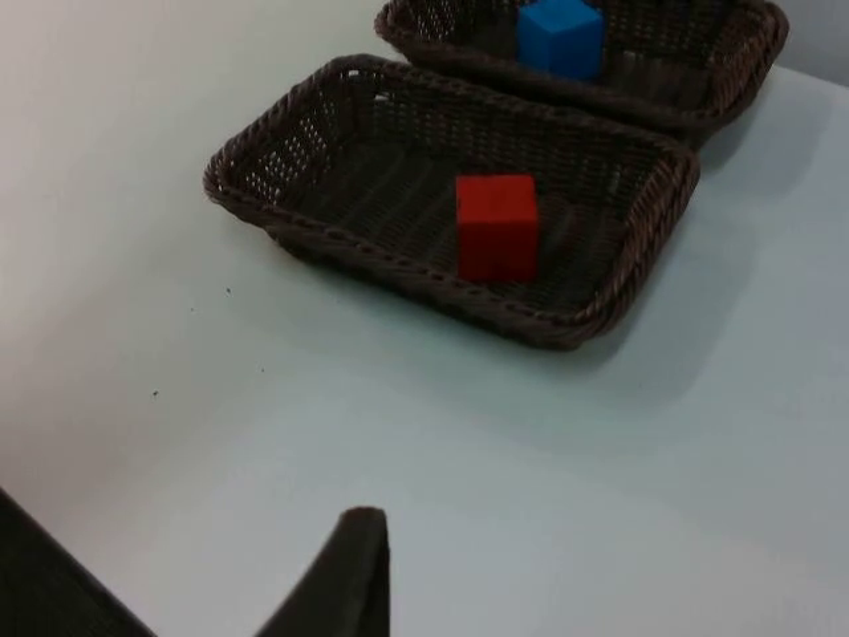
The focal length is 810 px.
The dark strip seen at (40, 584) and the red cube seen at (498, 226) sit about 32 centimetres from each other.
